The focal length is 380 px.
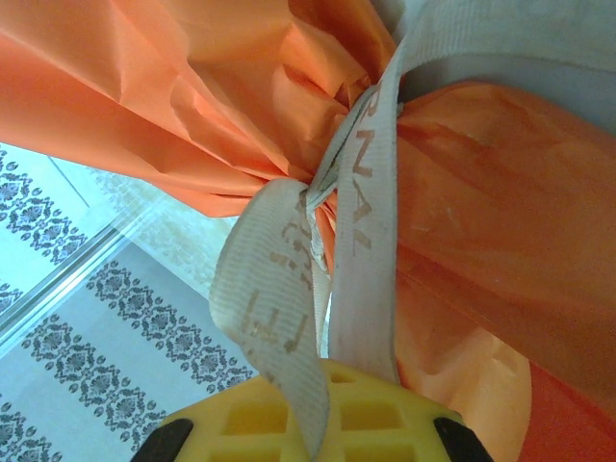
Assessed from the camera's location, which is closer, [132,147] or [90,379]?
[132,147]

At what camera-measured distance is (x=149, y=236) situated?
1.695ft

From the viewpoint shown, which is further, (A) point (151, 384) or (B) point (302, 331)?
(A) point (151, 384)

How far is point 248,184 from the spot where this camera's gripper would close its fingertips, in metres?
0.052

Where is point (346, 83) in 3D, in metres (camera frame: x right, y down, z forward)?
(0.009, -0.036, 0.090)

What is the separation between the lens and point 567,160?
8.3cm

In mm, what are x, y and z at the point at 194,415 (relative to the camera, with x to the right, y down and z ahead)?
(-20, 31, 65)

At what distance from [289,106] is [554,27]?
0.185 ft

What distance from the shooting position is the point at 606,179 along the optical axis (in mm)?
81

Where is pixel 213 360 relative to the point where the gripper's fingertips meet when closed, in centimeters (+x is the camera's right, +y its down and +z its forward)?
(-16.7, 18.4, 56.6)

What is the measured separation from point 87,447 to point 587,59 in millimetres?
747

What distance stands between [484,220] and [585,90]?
33 mm

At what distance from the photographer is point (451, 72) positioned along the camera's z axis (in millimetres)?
91

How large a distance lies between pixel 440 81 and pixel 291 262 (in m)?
0.062

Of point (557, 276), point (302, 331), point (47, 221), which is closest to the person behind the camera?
point (302, 331)

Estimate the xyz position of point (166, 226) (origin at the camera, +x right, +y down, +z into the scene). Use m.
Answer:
(-0.151, -0.009, 0.406)

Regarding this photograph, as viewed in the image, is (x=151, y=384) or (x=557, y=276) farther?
(x=151, y=384)

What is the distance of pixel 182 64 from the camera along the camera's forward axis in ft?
0.265

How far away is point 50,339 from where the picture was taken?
0.652m

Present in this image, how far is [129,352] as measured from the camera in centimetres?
65.4

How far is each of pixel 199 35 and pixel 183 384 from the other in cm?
66.1

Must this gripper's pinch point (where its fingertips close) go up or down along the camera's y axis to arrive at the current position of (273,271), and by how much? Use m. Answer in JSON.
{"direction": "up", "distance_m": 0.029}

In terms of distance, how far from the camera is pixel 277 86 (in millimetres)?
89

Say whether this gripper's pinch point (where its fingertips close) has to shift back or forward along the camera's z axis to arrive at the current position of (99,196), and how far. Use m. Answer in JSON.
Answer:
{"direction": "forward", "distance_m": 0.431}

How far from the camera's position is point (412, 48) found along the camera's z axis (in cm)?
8.9

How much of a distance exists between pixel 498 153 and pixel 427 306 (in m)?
0.043

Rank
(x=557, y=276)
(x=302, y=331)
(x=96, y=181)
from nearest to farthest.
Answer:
(x=302, y=331) < (x=557, y=276) < (x=96, y=181)
